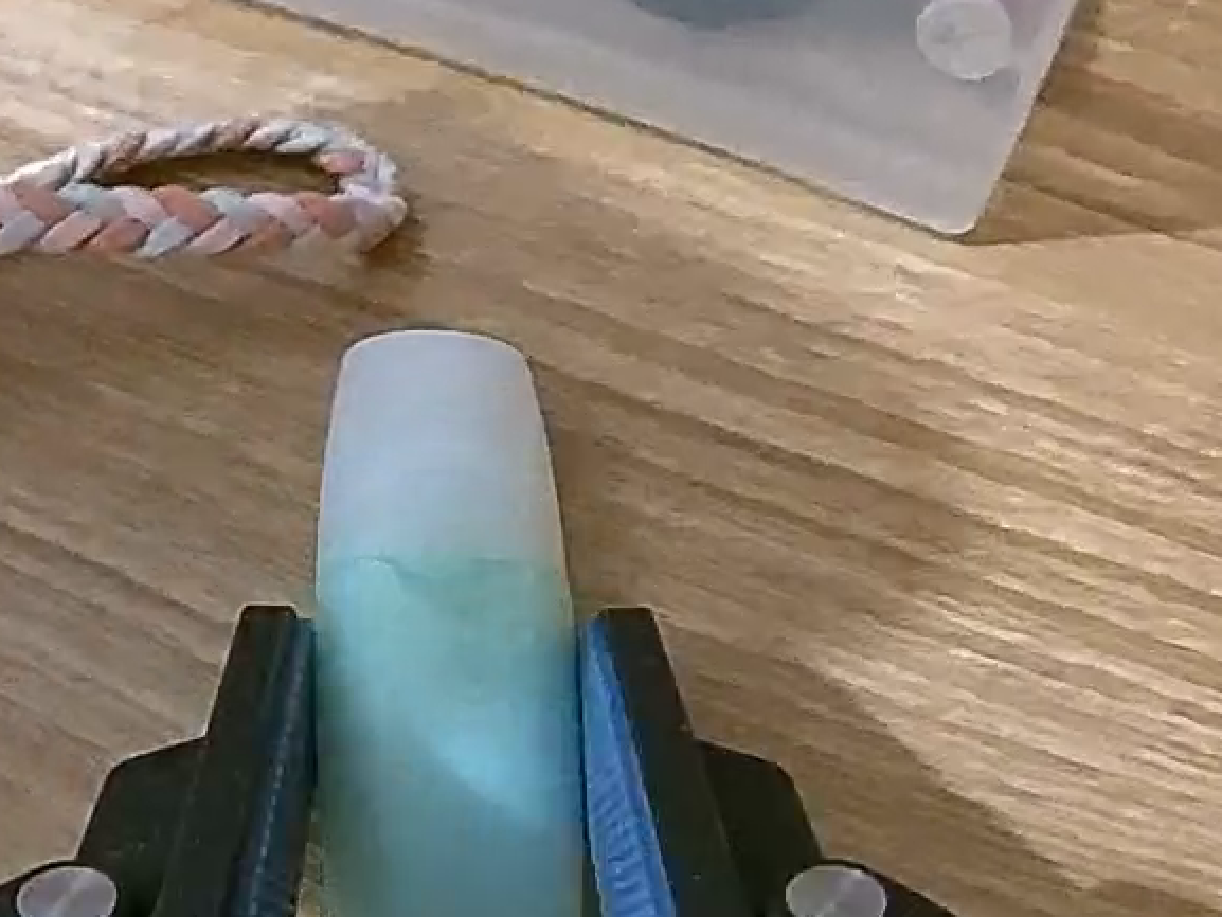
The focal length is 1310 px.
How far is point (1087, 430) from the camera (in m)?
0.15
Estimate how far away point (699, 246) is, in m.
0.17
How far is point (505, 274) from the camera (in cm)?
16.7
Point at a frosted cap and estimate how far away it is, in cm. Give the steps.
Position in the image: (437, 439)
Opposite edges: (327, 442), (547, 454)
Apparent span = sqrt((547 - 327)**2 + (454 - 442)**2) = 220 px
Actual span ~ 2.2 cm
Distance from the camera = focal length * actual span / apparent span = 1310 * 2.2 / 220 = 13.1 cm
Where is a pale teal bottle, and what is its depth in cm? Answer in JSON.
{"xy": [450, 706], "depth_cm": 11.2}
